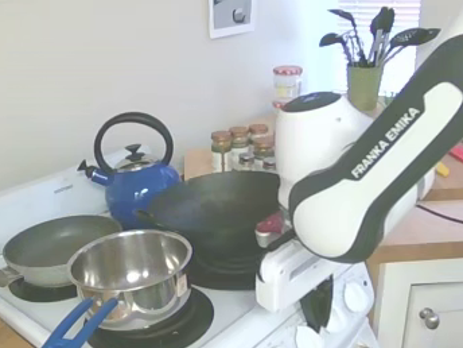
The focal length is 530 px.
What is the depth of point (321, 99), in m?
0.595
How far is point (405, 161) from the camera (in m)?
0.440
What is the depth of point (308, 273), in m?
0.680
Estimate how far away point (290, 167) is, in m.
0.616
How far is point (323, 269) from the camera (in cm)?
69.9
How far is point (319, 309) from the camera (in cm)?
73.8
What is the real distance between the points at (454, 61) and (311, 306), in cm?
42.9
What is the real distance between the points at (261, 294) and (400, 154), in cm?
29.0
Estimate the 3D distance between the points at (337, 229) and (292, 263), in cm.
16.4
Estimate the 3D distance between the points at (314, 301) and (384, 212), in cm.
28.3
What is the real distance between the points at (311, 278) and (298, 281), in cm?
2.8
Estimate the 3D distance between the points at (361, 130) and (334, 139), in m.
0.031
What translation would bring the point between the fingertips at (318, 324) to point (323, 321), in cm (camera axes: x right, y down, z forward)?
0.4, -0.7, -1.3
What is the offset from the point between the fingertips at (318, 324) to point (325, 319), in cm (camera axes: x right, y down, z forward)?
0.6, -1.1, -1.4
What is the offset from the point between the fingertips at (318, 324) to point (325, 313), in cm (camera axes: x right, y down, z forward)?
0.5, -2.0, -1.9
